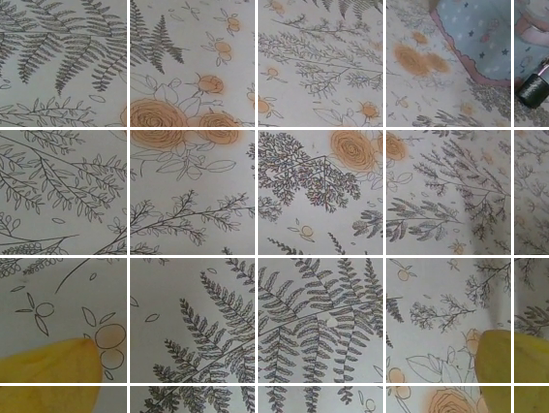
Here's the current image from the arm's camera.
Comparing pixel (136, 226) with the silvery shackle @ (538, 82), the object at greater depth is the silvery shackle @ (538, 82).
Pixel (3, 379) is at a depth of 7.2 centimeters.
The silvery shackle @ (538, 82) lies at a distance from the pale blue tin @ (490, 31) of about 9.2 centimeters.
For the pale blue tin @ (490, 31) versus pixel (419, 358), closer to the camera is pixel (419, 358).
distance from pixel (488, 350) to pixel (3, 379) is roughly 10.4 centimeters
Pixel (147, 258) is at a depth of 19.4 centimeters.
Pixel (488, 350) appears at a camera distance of 8.7 centimeters.
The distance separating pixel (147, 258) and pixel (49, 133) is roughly 9.0 centimeters.
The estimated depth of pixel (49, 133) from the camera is 20.8 centimeters.
